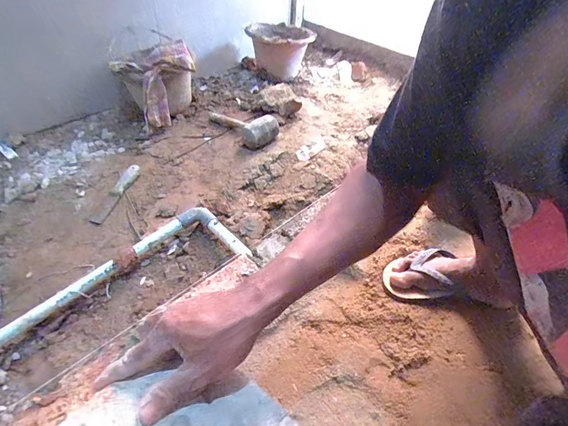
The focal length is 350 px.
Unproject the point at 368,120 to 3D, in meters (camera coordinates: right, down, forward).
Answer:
(0.272, -0.296, 1.114)

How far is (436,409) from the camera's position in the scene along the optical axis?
0.51 meters

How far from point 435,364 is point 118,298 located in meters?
0.58

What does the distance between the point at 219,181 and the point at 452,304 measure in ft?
1.98

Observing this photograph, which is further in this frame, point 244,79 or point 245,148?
point 244,79

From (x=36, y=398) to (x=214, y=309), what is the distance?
36.2cm

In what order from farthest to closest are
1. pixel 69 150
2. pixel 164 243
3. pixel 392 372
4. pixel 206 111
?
pixel 206 111, pixel 69 150, pixel 164 243, pixel 392 372

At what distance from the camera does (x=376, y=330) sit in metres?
0.59

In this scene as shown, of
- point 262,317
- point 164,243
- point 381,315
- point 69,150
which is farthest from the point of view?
point 69,150

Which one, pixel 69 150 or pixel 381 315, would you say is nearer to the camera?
pixel 381 315

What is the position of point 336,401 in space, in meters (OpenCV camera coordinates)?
(0.078, 0.282, 0.518)

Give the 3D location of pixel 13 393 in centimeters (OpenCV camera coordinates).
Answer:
(-44.4, 29.6, 56.9)

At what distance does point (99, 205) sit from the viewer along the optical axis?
846 mm

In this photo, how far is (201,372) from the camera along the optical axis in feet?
0.96

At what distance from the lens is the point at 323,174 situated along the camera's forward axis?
0.91 m

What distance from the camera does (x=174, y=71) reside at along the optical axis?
985mm

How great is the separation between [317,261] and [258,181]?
0.58 meters

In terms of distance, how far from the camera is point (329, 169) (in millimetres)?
924

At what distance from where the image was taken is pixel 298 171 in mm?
926

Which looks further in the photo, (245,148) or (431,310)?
(245,148)

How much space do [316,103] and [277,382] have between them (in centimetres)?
92.9

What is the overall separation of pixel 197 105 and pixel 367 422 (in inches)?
41.07

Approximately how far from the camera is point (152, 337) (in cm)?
30.6
